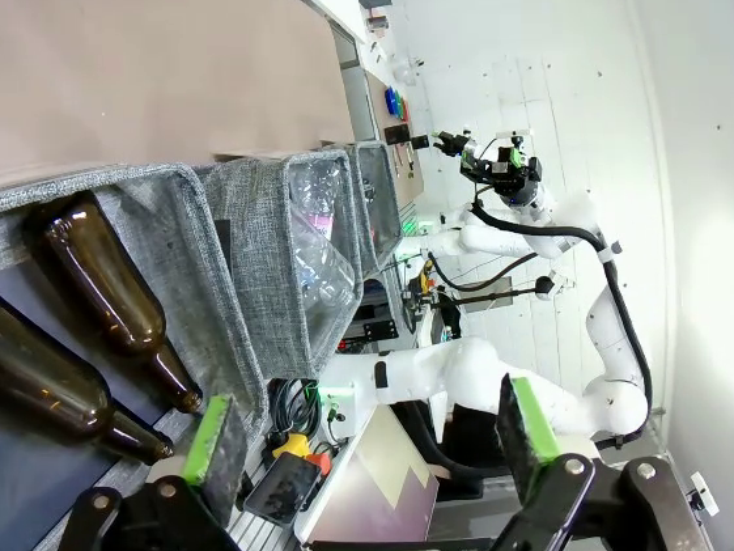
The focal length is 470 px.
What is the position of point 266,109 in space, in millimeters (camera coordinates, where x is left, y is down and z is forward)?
(144, -240, 645)

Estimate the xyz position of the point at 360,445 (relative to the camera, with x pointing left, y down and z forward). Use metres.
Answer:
(0.014, 0.394, 1.053)

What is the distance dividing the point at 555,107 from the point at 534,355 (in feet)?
6.298

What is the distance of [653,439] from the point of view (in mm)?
3613

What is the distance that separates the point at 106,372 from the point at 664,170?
3.631 m

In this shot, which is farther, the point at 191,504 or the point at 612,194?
the point at 612,194

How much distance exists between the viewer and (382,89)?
1.965m

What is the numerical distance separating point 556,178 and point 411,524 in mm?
2747

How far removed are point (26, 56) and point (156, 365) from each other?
0.247 meters

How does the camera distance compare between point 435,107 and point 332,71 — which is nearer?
point 332,71

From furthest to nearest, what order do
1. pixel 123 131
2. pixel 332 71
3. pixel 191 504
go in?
pixel 332 71 > pixel 123 131 > pixel 191 504

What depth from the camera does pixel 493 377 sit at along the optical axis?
0.884 meters

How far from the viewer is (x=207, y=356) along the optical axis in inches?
15.35

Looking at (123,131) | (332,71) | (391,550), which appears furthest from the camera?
(332,71)

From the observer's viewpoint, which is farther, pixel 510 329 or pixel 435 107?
pixel 510 329

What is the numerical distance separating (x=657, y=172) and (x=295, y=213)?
10.958 ft

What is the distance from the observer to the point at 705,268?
8.399 ft

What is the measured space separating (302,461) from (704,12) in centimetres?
271.0

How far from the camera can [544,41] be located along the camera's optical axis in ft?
9.398

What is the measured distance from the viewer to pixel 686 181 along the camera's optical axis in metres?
2.634

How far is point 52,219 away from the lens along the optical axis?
221 millimetres

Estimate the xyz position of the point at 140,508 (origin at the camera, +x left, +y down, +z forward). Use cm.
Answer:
(5.0, 5.2, 8.9)

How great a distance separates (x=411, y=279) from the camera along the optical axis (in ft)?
7.157
